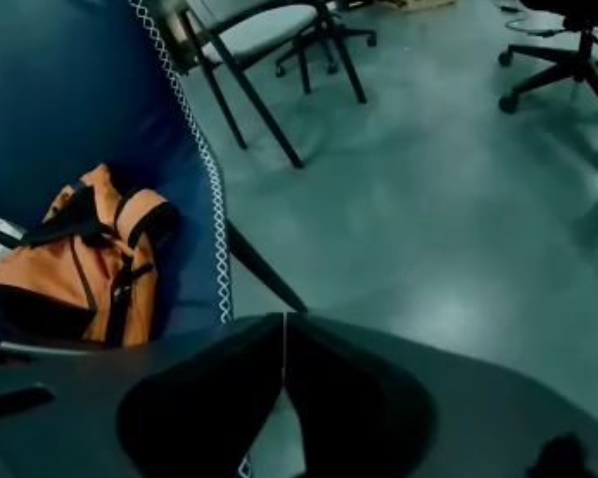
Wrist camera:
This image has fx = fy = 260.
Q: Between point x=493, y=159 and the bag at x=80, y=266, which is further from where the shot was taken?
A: Point x=493, y=159
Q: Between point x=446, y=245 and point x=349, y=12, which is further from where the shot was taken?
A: Point x=349, y=12
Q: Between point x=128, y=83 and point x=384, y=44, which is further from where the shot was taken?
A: Point x=384, y=44
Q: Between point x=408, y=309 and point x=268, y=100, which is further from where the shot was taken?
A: Point x=268, y=100
